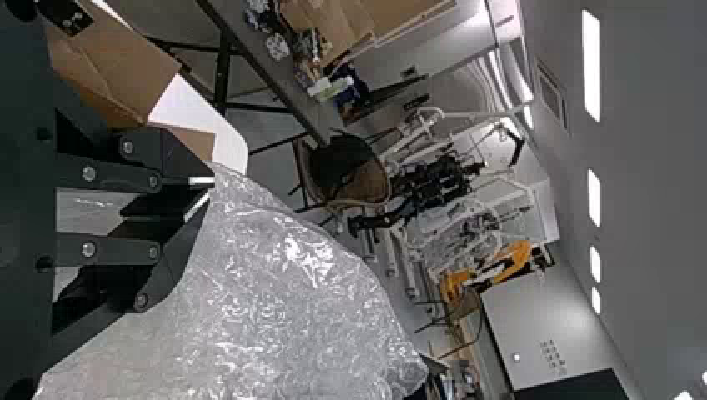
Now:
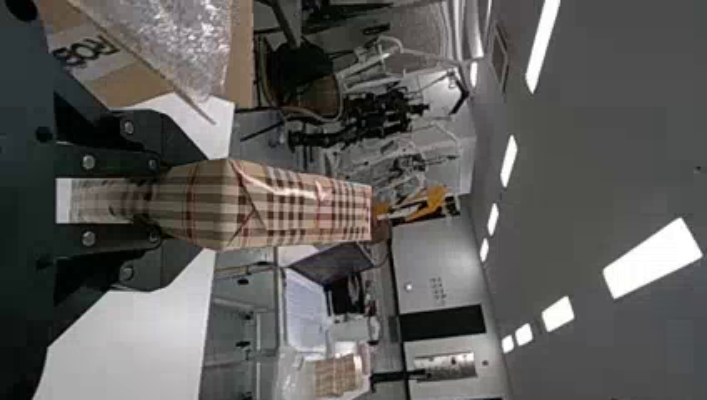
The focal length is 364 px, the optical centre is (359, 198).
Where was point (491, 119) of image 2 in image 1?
[560, 157]
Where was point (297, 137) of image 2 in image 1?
[357, 222]
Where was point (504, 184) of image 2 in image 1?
[596, 222]
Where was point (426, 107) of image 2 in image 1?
[481, 165]
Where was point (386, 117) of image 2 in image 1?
[441, 185]
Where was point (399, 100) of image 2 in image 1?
[451, 165]
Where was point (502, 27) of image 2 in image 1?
[545, 66]
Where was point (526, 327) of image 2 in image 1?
[684, 395]
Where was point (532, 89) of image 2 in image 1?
[597, 117]
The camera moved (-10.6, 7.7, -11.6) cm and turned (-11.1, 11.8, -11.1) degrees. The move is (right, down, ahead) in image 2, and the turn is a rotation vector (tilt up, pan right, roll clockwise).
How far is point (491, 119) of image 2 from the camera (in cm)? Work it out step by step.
Match in image 1: (560, 157)
Lens distortion: small
With the camera's turn undone = (560, 157) rotated by (11.1, -11.8, 11.1) degrees = (486, 121)
Disparity in x = 486 − 491 = -5 px, too small to triangulate
Depth by eye ≈ 646.1 cm
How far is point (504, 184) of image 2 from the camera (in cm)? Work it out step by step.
Match in image 1: (596, 222)
Lens distortion: small
With the camera's turn undone = (596, 222) rotated by (11.1, -11.8, 11.1) degrees = (499, 186)
Disparity in x = 499 − 504 = -5 px, too small to triangulate
Depth by eye ≈ 625.2 cm
